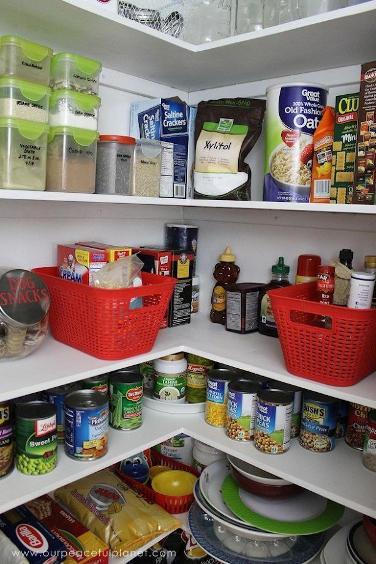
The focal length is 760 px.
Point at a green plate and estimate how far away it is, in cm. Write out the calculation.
Location: (278, 525)
Edge pixels: (223, 500), (335, 523)
Size in pixels = √((335 - 223)² + (523 - 500)²) = 114 px
True size ≈ 23.6 cm
Depth = focal length × true size / size in pixels = 760 × 23.6 / 114 = 157.3 cm
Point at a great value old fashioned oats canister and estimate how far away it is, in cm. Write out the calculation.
Location: (291, 139)
Edge pixels: (283, 200), (299, 84)
Size in pixels = √((299 - 283)² + (200 - 84)²) = 117 px
True size ≈ 23.8 cm
Depth = focal length × true size / size in pixels = 760 × 23.8 / 117 = 154.6 cm
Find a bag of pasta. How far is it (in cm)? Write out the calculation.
Location: (115, 512)
Edge pixels: (60, 487), (172, 530)
Size in pixels = √((172 - 60)² + (530 - 487)²) = 120 px
True size ≈ 26.0 cm
Depth = focal length × true size / size in pixels = 760 × 26.0 / 120 = 164.7 cm
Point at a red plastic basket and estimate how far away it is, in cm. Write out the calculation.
Location: (106, 314)
Edge pixels: (50, 311), (161, 318)
Size in pixels = √((161 - 50)² + (318 - 311)²) = 111 px
True size ≈ 22.4 cm
Depth = focal length × true size / size in pixels = 760 × 22.4 / 111 = 153.4 cm
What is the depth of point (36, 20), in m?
1.453
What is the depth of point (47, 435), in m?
1.429
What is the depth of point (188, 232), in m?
1.899
